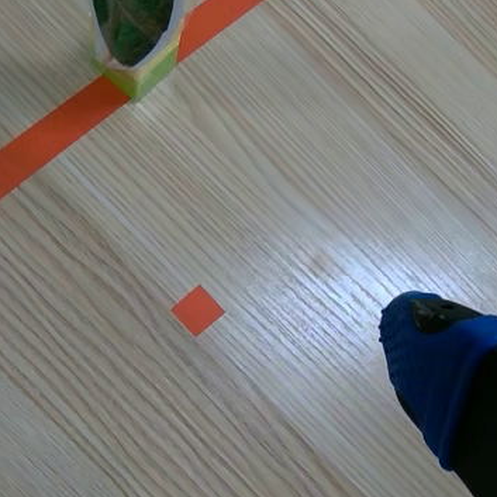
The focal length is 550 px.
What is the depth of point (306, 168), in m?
0.30
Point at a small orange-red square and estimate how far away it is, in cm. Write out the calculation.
Position in the image: (197, 311)
Edges: (183, 297), (210, 324)
Apparent span = √((210 − 183)² + (324 − 297)²) = 38 px
Physical span ≈ 1.9 cm
Distance from the camera = focal length × physical span / apparent span = 550 × 1.9 / 38 = 27.5 cm
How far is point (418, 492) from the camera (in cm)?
28.0
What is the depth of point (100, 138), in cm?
28.4
